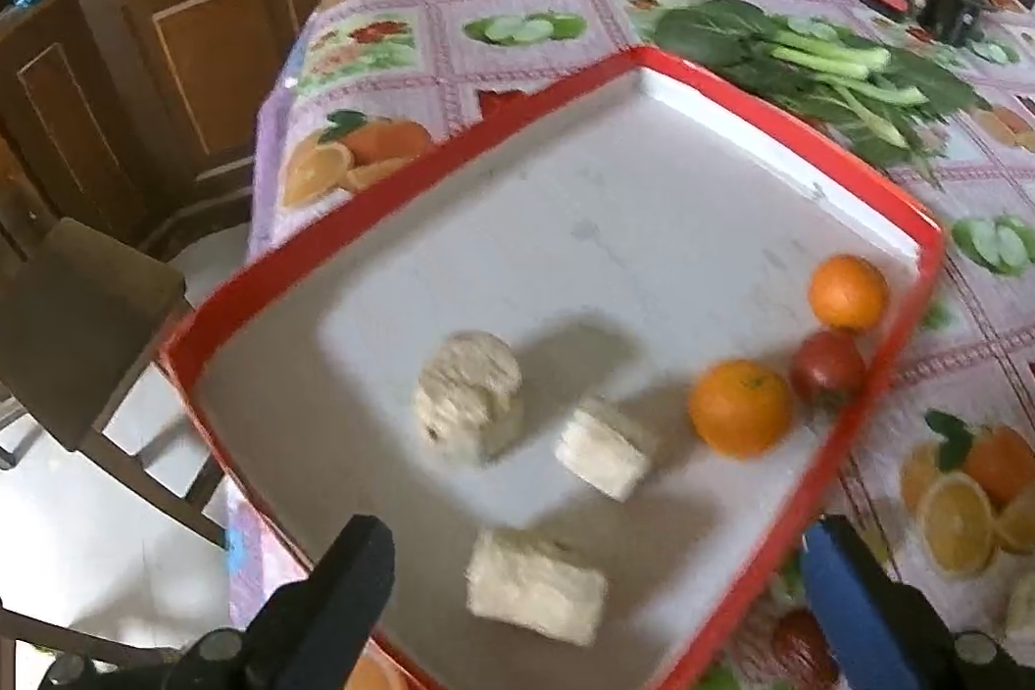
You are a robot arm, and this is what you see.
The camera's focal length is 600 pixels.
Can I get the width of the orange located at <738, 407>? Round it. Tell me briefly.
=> That'd be about 3 cm.
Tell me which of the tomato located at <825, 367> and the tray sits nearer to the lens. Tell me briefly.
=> Should be the tomato.
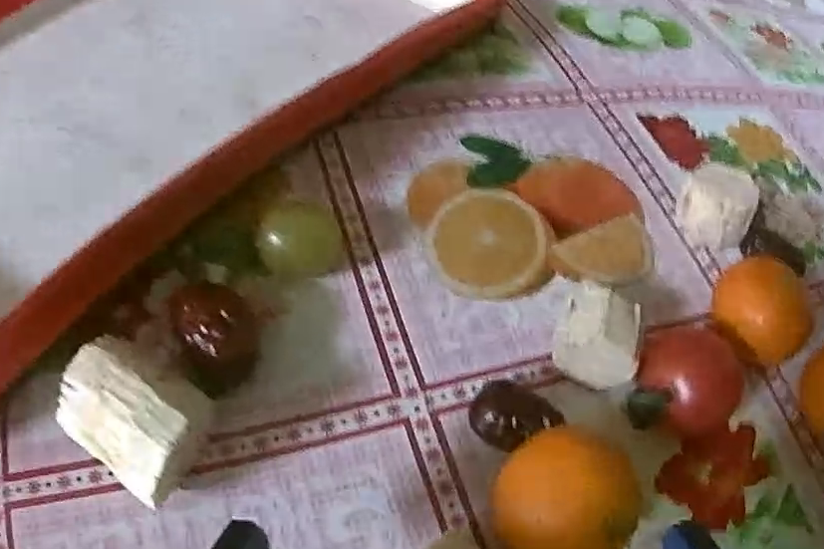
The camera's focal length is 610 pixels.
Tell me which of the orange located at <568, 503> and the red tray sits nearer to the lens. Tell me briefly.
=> Should be the orange.
